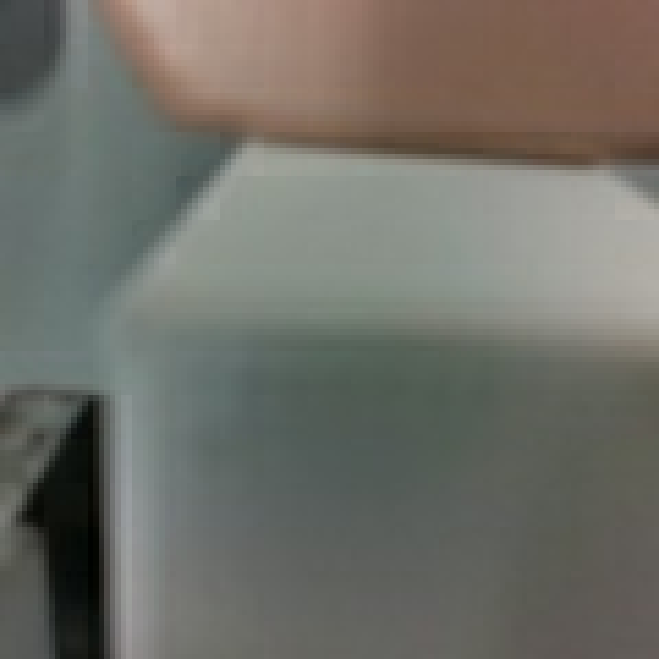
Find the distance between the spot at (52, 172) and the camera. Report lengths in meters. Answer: It's 0.198 m away.
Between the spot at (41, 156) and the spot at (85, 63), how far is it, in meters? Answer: It comes to 0.024 m.
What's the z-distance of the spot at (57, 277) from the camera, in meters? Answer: Close to 0.206 m.
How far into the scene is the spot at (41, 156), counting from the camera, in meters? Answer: Estimated at 0.196 m.
